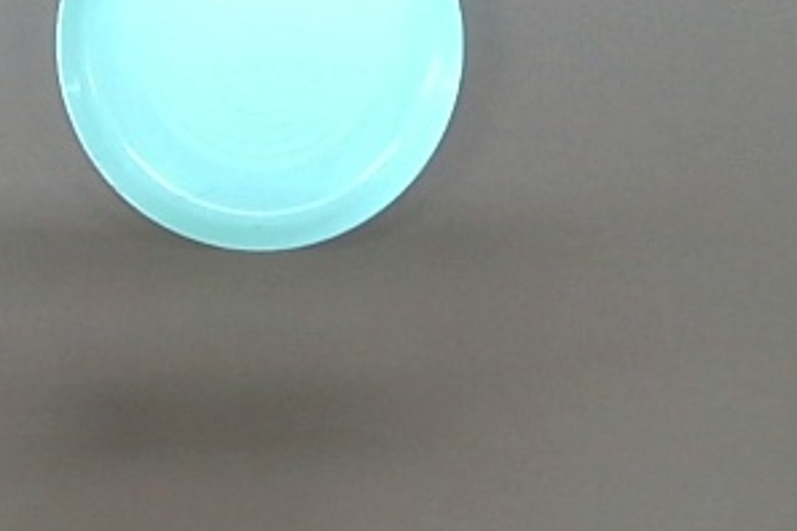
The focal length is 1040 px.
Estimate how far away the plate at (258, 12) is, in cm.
47.7
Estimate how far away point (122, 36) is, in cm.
48.3
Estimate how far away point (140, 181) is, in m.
0.49
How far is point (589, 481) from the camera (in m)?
0.54
